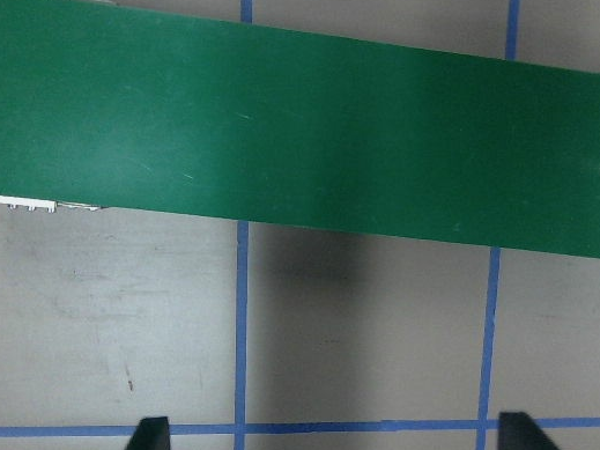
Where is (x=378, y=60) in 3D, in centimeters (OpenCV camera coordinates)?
(6.2, -12.9, 42.4)

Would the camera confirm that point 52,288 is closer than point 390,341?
Yes

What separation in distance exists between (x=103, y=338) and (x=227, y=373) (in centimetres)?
11.9

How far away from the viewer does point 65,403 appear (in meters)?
0.49

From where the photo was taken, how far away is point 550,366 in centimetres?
53.7

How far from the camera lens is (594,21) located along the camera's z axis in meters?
0.50

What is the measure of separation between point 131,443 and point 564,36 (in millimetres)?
522

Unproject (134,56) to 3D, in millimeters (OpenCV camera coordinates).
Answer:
(-125, -128, 403)

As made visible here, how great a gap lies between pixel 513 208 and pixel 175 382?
1.118ft

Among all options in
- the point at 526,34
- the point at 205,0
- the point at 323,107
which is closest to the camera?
the point at 323,107

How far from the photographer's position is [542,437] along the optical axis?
0.424ft

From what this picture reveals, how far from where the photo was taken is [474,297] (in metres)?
0.52

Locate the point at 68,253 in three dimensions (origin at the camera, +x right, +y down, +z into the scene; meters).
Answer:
(-0.209, 0.026, 0.479)

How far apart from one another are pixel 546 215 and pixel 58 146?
1.290ft

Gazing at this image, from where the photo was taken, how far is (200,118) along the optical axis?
41.4 centimetres

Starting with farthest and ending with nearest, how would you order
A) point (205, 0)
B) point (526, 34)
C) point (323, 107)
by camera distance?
1. point (526, 34)
2. point (205, 0)
3. point (323, 107)

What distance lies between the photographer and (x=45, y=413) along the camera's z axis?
49.3cm

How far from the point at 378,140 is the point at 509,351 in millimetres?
260

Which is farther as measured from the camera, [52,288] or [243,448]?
[243,448]

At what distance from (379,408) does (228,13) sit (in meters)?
0.40

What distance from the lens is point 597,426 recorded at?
55.0 centimetres

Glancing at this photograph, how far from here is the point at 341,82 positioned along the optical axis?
0.42 meters
